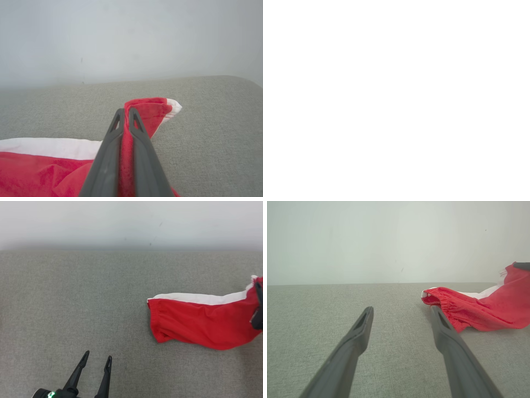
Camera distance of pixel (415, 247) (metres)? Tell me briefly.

The depth is 0.620 m.

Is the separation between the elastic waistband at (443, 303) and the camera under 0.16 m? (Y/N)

N

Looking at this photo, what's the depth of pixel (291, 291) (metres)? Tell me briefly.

Depth: 0.375 m.

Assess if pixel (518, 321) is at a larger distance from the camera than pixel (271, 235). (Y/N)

N

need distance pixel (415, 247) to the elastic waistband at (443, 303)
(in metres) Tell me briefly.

0.408 m or so.

